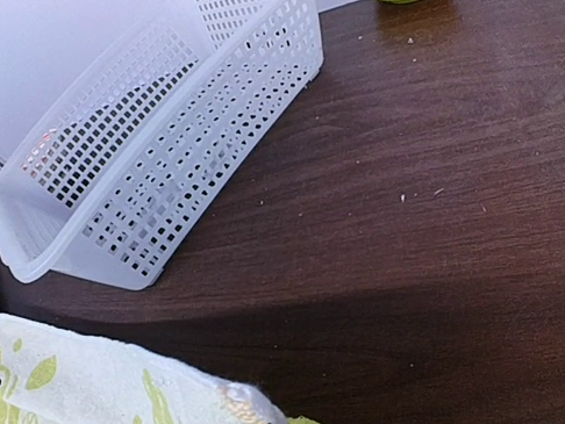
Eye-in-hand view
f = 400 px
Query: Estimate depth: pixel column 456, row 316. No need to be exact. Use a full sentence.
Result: The distance between the lens and pixel column 456, row 316 is 19cm.
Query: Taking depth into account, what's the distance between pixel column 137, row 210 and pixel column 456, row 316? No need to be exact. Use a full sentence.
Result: Going straight from pixel column 137, row 210 to pixel column 456, row 316 covers 20cm.
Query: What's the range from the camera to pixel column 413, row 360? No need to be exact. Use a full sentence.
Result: In this image, the depth of pixel column 413, row 360 is roughly 18cm.
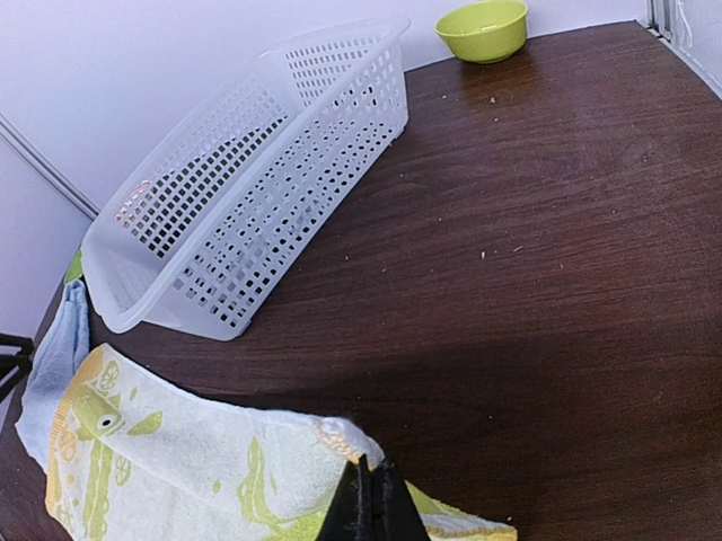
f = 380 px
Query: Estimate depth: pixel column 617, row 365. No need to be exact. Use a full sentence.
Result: The distance between the lens and pixel column 617, row 365 is 17cm.
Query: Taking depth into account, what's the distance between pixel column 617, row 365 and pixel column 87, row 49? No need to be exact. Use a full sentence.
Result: Going straight from pixel column 617, row 365 to pixel column 87, row 49 covers 80cm.
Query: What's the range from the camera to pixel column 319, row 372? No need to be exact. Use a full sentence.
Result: In this image, the depth of pixel column 319, row 372 is roughly 25cm.
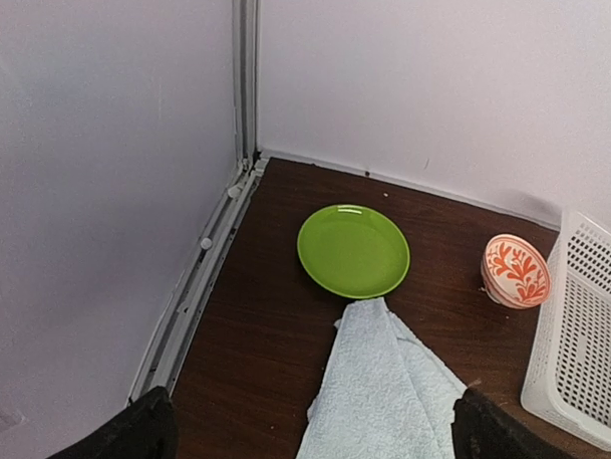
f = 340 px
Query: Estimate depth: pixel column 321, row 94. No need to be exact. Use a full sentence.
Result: The distance between the lens and pixel column 321, row 94 is 50cm.
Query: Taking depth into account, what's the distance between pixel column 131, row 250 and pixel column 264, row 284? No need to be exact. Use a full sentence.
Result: Going straight from pixel column 131, row 250 to pixel column 264, row 284 covers 17cm.
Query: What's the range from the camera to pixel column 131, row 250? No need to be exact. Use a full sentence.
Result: In this image, the depth of pixel column 131, row 250 is roughly 31cm.
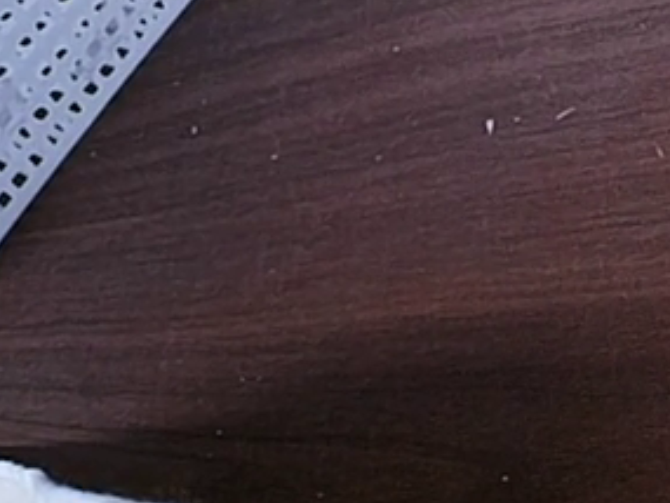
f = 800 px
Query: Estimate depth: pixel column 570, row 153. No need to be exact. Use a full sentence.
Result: The distance between the lens and pixel column 570, row 153 is 23cm.
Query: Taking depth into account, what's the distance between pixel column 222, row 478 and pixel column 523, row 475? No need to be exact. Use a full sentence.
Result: Going straight from pixel column 222, row 478 to pixel column 523, row 475 covers 8cm.
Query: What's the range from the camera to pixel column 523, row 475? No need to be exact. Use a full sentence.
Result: In this image, the depth of pixel column 523, row 475 is roughly 19cm.
